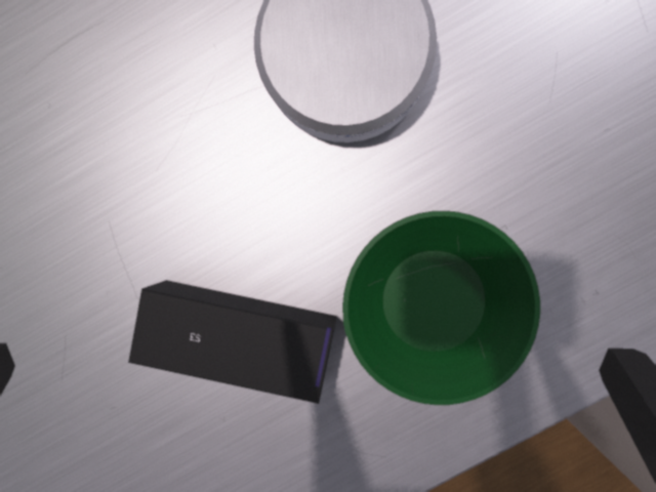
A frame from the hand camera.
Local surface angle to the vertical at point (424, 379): 38°
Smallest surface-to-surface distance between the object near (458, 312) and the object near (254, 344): 4 mm
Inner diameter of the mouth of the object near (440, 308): 89 mm
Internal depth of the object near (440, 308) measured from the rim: 23 mm
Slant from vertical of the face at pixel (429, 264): 90°
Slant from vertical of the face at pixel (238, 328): 90°
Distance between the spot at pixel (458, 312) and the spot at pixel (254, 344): 107 mm
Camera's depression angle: 86°
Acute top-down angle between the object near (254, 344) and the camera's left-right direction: 11°
